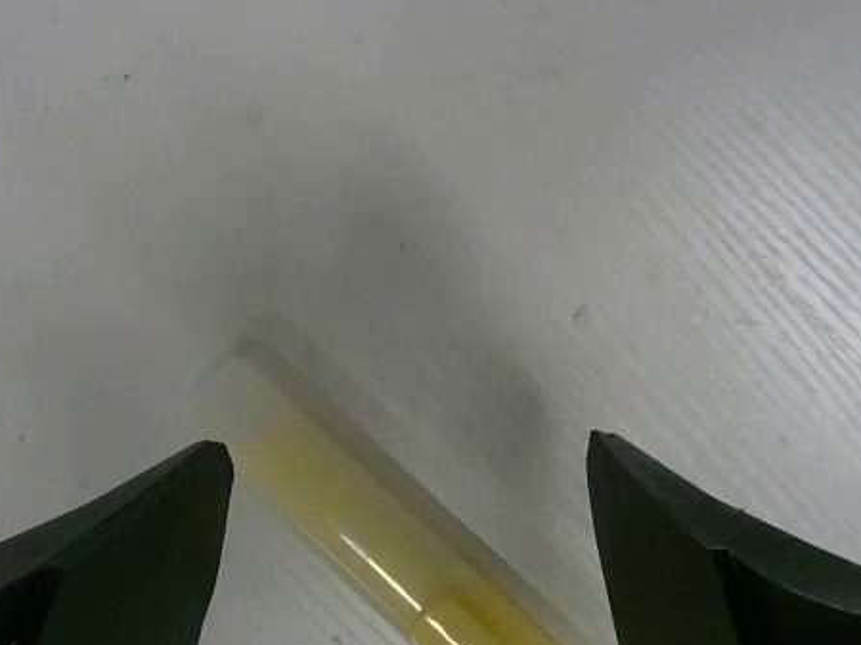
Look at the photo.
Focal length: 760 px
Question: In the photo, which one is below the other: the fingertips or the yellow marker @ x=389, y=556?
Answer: The yellow marker @ x=389, y=556

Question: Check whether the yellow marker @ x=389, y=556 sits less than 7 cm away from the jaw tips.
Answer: Yes

